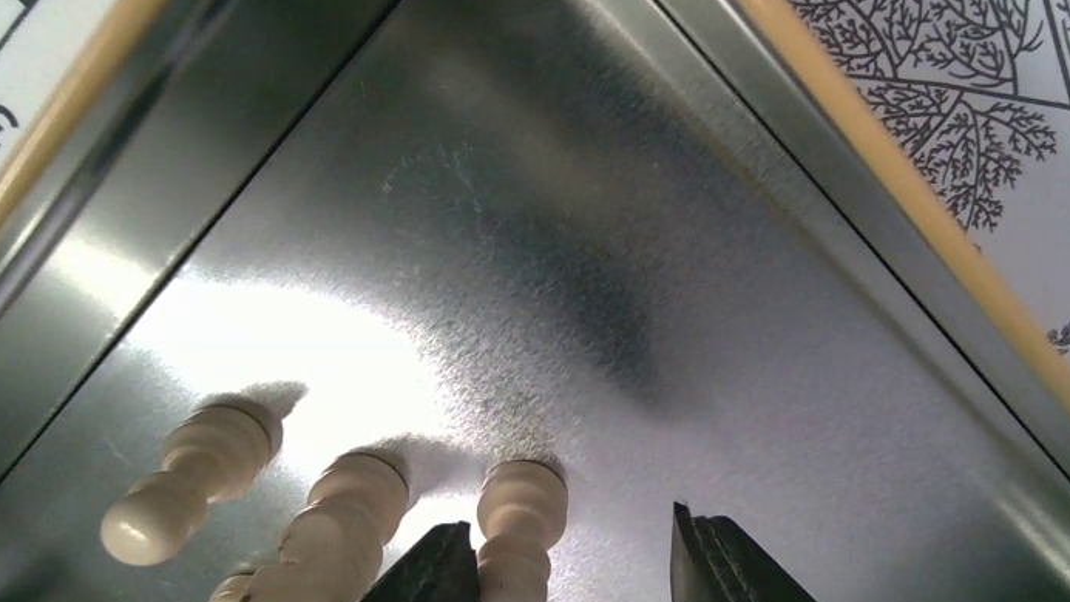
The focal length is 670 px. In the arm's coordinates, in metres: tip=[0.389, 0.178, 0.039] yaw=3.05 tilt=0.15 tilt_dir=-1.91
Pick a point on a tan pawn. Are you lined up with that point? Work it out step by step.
Tan pawn: pixel (525, 493)
Going straight down, the gripper lands at: (585, 466)
Offset right in the picture ≈ -0.011 m
Offset up in the picture ≈ 0.000 m
Picture right, in the arm's axes = (cos(yaw), sin(yaw)) = (cos(3.05), sin(3.05)) = (-0.996, 0.091)
Picture up, in the arm's axes = (-sin(yaw), cos(yaw)) = (-0.091, -0.996)
Move = offset right × picture right + offset up × picture up = -0.011 × (-0.996, 0.091) + 0.000 × (-0.091, -0.996) = (0.011, -0.001) m
Goal = tip + move = (0.389, 0.178) + (0.011, -0.001) = (0.400, 0.177) m
Distance to move = √(0.011² + (-0.001)²) = 0.011 m
Lined up (within 0.02 m)? 0.011 < 0.02, so yes
